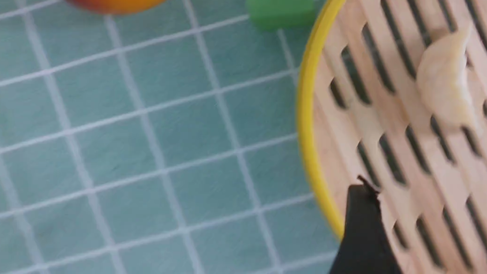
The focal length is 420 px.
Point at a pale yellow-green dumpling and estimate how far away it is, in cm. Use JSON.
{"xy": [443, 87], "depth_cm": 20.7}
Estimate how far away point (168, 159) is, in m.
0.25
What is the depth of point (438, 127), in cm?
21.9
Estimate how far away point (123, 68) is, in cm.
24.7
